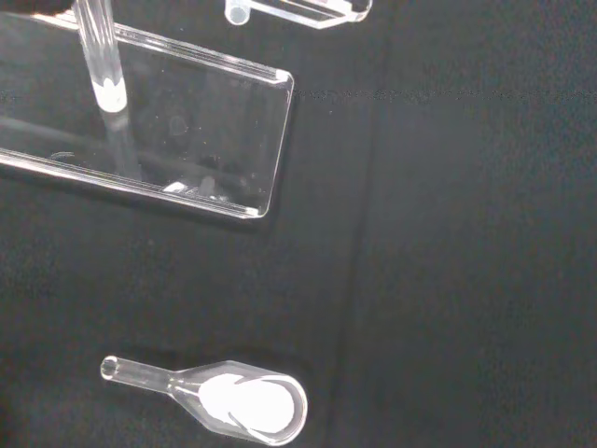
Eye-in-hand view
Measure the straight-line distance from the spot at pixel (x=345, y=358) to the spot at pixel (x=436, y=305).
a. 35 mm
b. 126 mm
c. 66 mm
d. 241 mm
c.
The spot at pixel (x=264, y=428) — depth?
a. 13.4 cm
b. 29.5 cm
b.
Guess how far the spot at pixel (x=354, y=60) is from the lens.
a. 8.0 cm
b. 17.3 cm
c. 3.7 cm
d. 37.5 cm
d.
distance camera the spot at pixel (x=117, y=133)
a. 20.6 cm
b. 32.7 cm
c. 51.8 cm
b.
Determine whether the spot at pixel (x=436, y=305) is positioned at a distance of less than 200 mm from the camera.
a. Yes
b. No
b.
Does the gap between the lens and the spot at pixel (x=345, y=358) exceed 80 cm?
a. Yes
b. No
b.
